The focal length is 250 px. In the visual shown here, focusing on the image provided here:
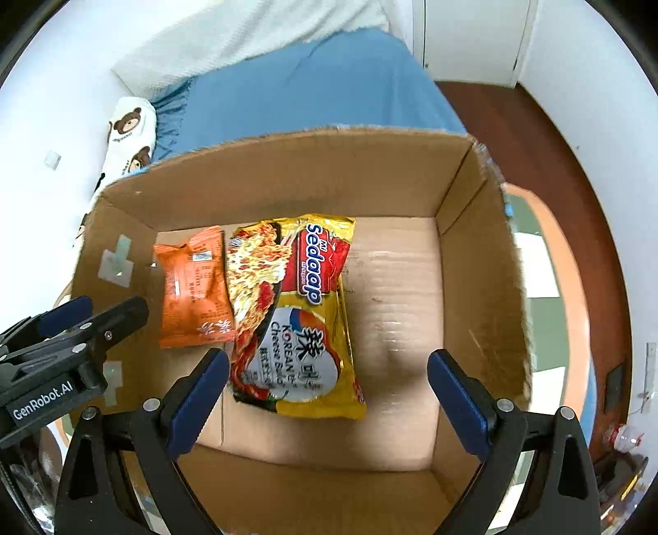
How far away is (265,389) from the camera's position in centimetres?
18.9

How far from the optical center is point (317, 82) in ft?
2.496

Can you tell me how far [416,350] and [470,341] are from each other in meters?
0.054

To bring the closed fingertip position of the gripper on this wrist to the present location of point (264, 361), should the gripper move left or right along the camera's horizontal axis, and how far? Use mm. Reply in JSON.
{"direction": "left", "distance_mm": 48}

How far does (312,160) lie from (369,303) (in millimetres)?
125

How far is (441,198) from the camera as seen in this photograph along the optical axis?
0.196 m

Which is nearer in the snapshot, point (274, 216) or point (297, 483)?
point (297, 483)

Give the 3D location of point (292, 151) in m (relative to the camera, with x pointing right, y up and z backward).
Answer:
(-0.023, 0.086, -0.155)

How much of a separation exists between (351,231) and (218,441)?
0.793ft

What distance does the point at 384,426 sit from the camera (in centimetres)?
18.7

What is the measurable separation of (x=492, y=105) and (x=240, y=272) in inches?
75.73

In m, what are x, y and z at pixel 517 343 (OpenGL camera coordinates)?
(0.103, -0.035, -0.104)

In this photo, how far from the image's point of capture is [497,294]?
12.7 cm

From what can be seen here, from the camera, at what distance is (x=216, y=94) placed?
864 millimetres

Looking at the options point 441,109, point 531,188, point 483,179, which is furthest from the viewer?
point 531,188

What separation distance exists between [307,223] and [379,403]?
0.165m

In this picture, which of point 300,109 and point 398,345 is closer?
point 398,345

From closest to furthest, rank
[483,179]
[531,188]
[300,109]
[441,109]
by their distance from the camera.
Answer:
[483,179] < [441,109] < [300,109] < [531,188]

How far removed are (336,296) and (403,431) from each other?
5.23 inches

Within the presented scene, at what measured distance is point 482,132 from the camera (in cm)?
110.7

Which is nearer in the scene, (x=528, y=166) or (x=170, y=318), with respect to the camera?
(x=170, y=318)

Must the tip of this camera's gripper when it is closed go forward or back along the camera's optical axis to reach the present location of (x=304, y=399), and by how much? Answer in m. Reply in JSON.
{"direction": "forward", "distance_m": 0.057}

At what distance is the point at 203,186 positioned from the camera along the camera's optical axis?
187 mm

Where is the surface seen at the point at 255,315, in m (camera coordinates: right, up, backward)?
(-0.055, -0.028, -0.190)

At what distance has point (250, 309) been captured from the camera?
192 millimetres

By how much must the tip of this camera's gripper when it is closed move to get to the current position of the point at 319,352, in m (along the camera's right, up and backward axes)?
(-0.006, -0.016, -0.047)

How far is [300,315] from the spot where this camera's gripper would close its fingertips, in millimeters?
60
